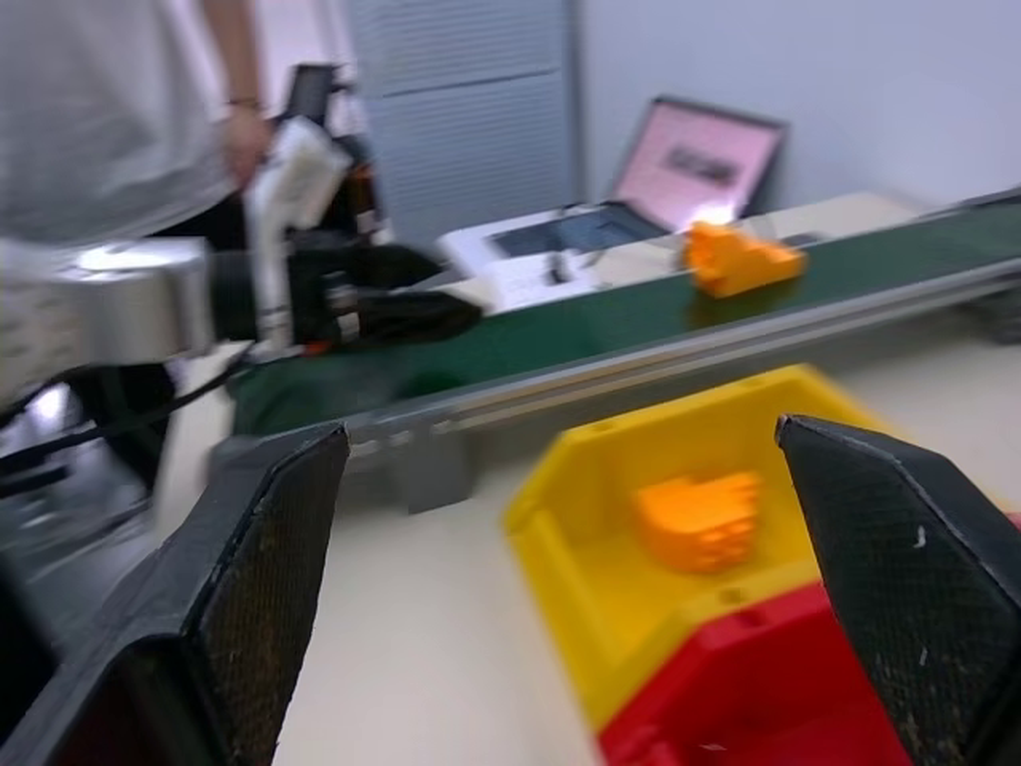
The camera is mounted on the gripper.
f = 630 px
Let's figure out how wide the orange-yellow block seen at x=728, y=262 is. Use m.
Close to 0.039 m.

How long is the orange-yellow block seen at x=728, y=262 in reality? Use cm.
Estimated 6.7 cm.

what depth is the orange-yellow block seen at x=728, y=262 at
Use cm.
Its depth is about 40.9 cm.

